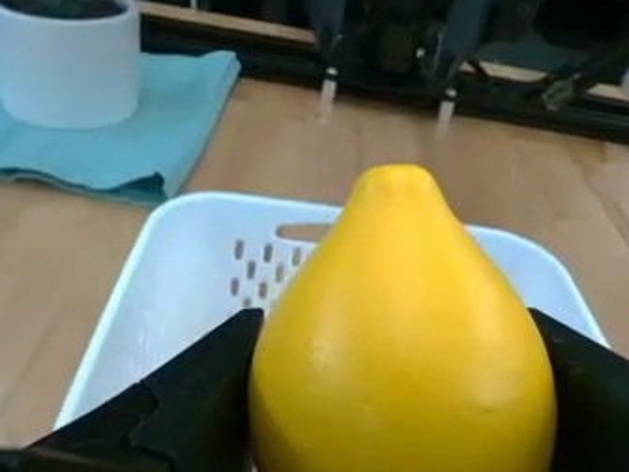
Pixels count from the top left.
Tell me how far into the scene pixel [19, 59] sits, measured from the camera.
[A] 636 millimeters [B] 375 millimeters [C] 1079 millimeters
[B] 375 millimeters
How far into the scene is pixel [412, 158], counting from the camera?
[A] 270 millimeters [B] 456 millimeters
[B] 456 millimeters
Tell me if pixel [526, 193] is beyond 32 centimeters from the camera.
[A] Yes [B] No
[A] Yes
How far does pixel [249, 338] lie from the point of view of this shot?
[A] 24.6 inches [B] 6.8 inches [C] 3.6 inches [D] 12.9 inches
[C] 3.6 inches
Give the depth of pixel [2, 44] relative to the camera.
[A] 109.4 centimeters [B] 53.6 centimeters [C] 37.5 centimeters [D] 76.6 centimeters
[C] 37.5 centimeters
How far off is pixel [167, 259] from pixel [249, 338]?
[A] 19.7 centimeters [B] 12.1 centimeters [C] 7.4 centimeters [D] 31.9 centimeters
[B] 12.1 centimeters
